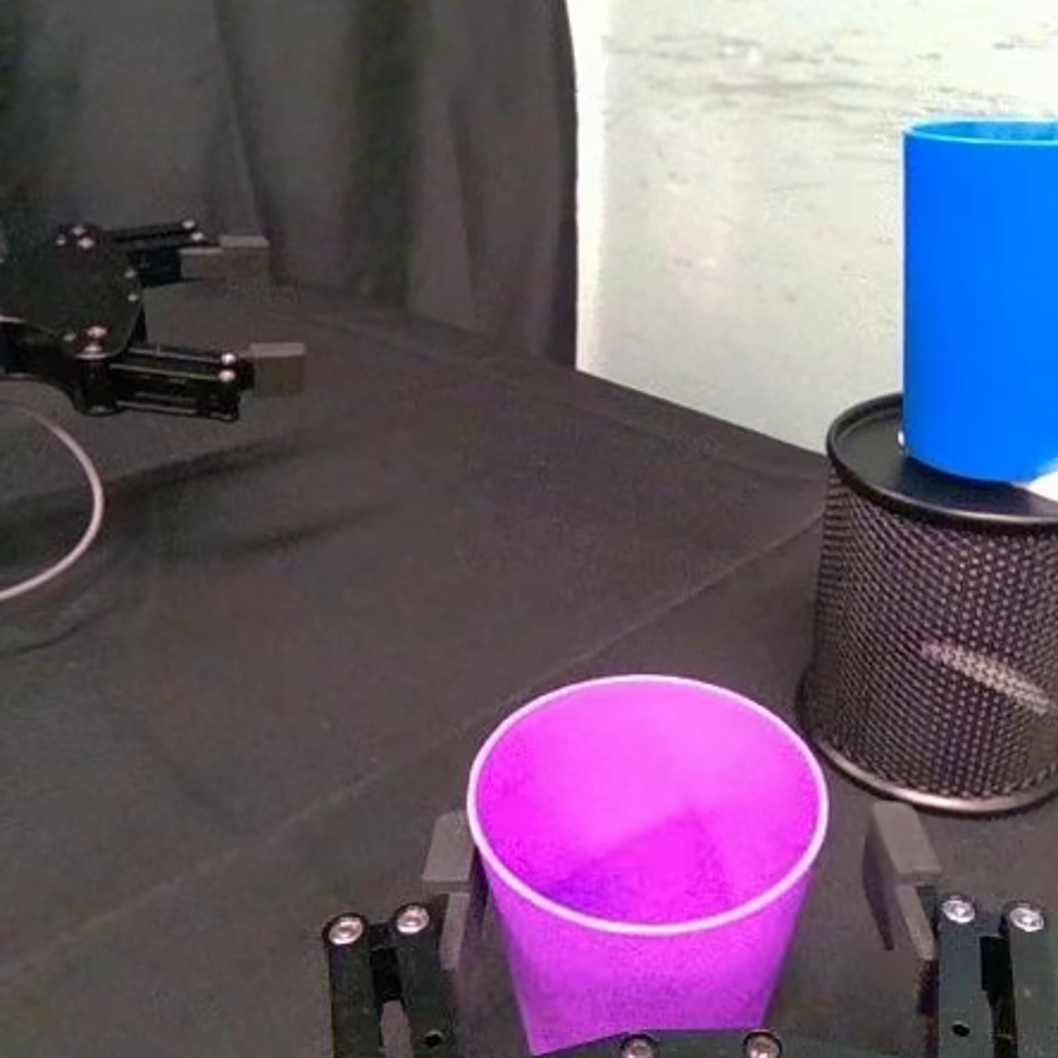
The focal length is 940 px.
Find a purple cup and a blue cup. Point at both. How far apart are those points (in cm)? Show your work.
Purple cup: at (646, 806), depth ≈ 18.7 cm
Blue cup: at (1032, 215), depth ≈ 20.2 cm
Offset across the image ≈ 15.0 cm
Depth offset = 20.2 − 18.7 = 1.5 cm
Distance = √(offset across the image² + depth offset²) = √(15.0² + 1.5²) = 15.1 cm
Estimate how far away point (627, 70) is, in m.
0.882
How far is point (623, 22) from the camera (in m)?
0.868
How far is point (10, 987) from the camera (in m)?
0.218
